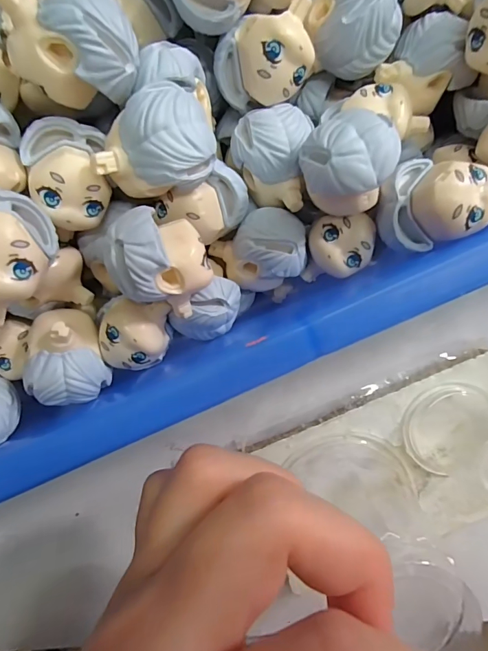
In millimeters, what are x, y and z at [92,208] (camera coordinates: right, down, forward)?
(-39, -30, 100)

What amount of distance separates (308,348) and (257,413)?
0.073 meters

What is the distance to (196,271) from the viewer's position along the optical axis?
0.098 metres

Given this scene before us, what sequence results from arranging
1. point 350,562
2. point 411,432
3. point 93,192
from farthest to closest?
1. point 411,432
2. point 93,192
3. point 350,562

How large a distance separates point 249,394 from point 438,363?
0.254 feet

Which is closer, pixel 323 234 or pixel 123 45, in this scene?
pixel 123 45

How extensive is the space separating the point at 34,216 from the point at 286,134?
0.069 metres

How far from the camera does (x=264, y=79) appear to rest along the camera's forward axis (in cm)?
10.4

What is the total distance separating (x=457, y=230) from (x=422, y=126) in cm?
3.7

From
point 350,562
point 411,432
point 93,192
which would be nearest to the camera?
point 350,562

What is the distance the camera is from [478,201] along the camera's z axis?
98 mm

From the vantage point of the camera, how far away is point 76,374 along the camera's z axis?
10.6 cm

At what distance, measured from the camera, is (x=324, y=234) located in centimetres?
11.4

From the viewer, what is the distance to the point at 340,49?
0.108 m

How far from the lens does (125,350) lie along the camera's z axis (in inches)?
4.30

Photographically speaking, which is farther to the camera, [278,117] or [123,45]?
[278,117]

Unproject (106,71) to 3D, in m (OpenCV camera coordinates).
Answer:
(-0.031, -0.056, 0.086)

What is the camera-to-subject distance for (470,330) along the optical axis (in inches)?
6.51

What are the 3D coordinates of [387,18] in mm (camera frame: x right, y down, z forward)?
(38, -80, 105)

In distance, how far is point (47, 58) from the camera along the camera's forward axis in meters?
0.084

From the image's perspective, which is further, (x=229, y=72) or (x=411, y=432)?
(x=411, y=432)

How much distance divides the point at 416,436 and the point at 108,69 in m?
0.161

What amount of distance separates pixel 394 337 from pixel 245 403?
68mm
